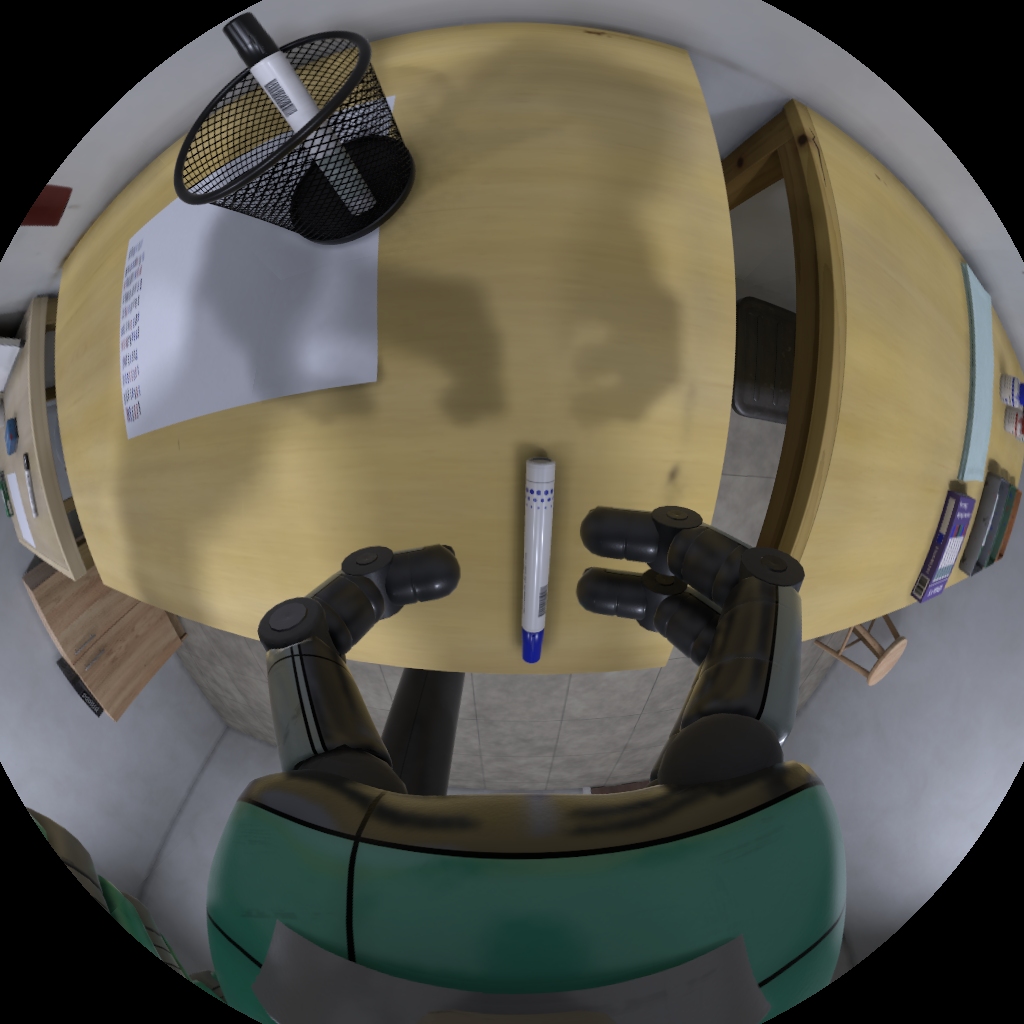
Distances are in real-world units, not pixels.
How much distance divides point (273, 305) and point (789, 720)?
0.878 ft

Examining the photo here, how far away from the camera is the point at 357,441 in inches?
7.11

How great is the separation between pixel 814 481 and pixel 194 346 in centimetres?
46.1

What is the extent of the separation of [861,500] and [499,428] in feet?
1.014

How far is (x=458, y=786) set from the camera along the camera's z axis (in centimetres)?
176.5

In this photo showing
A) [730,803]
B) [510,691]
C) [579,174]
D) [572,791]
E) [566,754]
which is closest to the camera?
[730,803]

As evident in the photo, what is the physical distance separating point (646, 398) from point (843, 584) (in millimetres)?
287

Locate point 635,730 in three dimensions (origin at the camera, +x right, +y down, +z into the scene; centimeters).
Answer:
(64.6, 114.2, 146.3)

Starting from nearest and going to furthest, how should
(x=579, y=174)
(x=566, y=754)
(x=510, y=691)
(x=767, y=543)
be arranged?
(x=579, y=174) → (x=767, y=543) → (x=510, y=691) → (x=566, y=754)

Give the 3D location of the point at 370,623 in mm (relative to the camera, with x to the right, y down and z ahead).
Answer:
(-42, 33, 93)

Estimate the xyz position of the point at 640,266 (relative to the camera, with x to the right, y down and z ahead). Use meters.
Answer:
(0.068, -0.130, 0.141)

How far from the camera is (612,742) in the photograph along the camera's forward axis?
1505mm

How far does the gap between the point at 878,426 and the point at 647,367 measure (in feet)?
0.759

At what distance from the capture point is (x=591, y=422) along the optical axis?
0.175 m

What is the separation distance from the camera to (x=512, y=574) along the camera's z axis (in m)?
0.212

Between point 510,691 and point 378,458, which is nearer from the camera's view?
point 378,458

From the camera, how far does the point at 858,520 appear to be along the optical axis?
192 mm

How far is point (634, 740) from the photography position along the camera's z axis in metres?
1.507

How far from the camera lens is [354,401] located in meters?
0.172

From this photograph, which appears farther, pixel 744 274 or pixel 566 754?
pixel 566 754

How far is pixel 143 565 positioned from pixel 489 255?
0.468 metres

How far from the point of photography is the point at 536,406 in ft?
0.567

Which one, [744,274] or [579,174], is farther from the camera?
[744,274]
